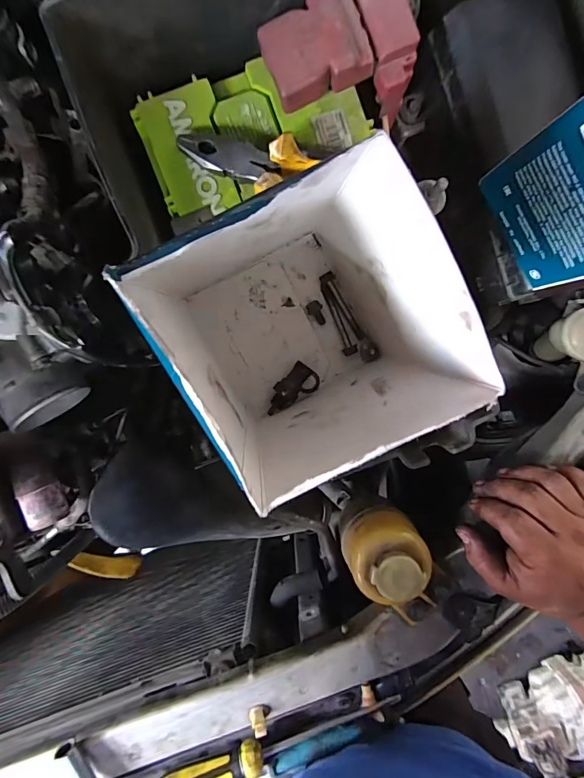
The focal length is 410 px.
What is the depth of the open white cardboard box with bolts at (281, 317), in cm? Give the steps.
Edges: (175, 387), (450, 247)
True size ≈ 17.6 cm
Size in the image = √((450 − 175)² + (387 − 247)²) = 309 px
Distance from the camera = focal length × true size ÷ size in the image = 410 × 17.6 ÷ 309 = 23.4 cm
